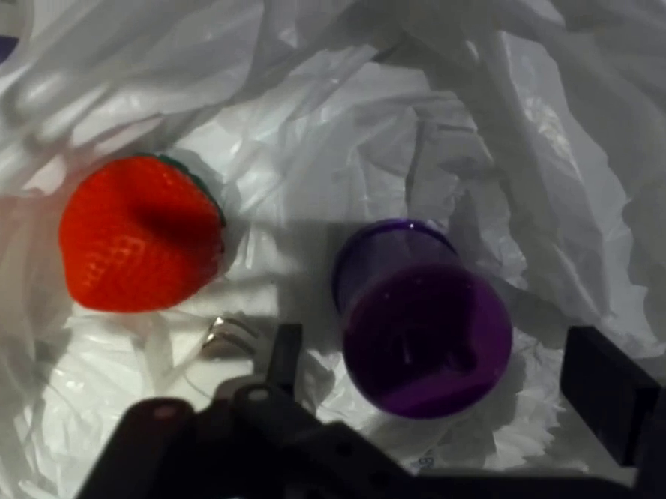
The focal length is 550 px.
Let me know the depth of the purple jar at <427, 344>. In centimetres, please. 13.8 cm
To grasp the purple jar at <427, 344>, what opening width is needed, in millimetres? 42 mm
